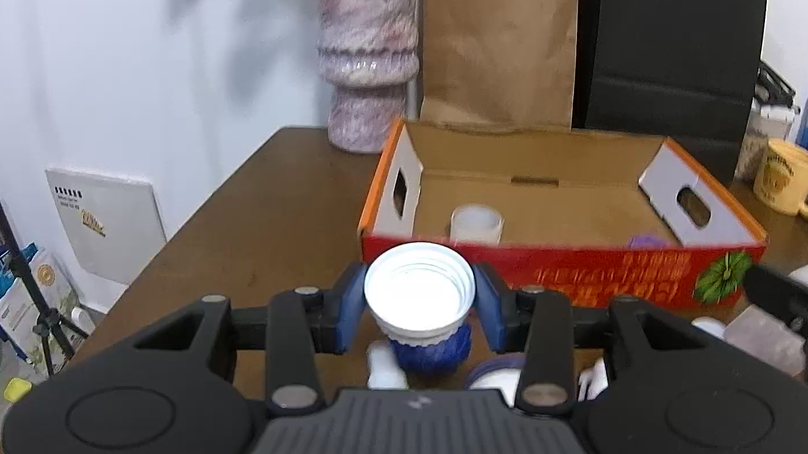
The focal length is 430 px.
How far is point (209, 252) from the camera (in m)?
0.355
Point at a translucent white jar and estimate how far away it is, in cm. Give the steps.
Pixel: (477, 223)
Edges: (449, 221), (503, 226)
Size in pixels = √((503 − 449)² + (226 − 221)²) = 54 px
Real size ≈ 4.8 cm
Depth = focal length × real size ÷ size in pixels = 430 × 4.8 ÷ 54 = 38.2 cm
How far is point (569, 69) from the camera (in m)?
0.527
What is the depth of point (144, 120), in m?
0.711
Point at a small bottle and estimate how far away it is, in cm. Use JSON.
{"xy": [420, 301], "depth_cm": 13.2}
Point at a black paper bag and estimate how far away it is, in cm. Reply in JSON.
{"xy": [672, 31], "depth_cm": 45.0}
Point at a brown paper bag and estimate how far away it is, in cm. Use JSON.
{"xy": [500, 43], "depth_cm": 52.8}
